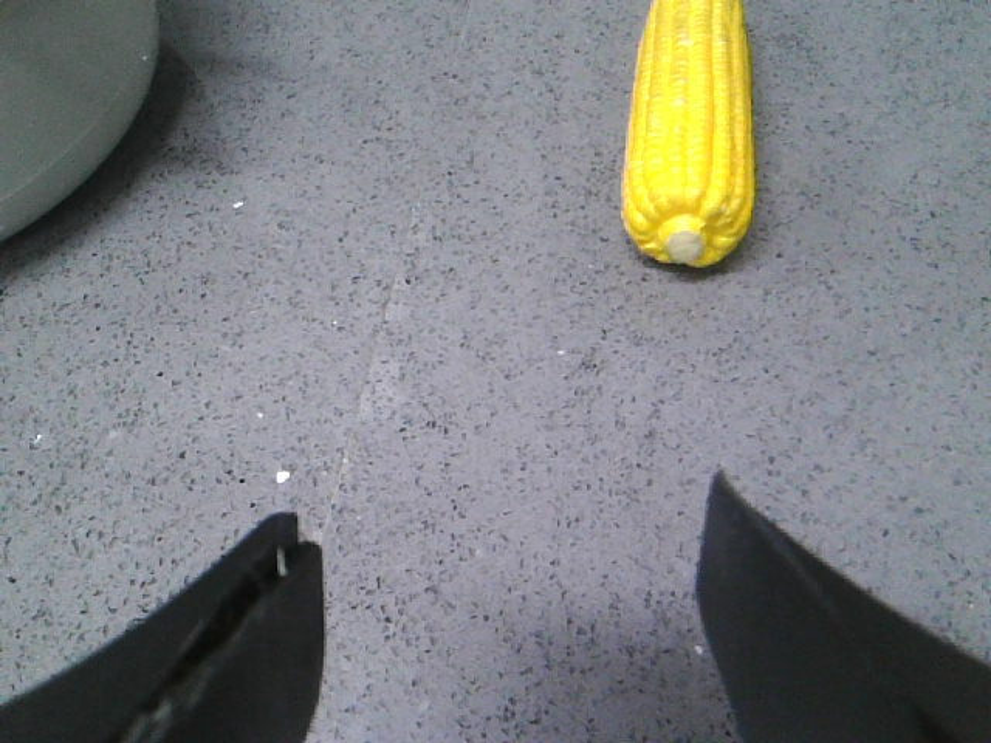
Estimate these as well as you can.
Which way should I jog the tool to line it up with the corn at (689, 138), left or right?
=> Right
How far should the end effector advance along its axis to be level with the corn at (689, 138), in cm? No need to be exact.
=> 20 cm
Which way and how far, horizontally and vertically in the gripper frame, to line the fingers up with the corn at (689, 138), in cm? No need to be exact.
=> Right 7 cm; up 5 cm
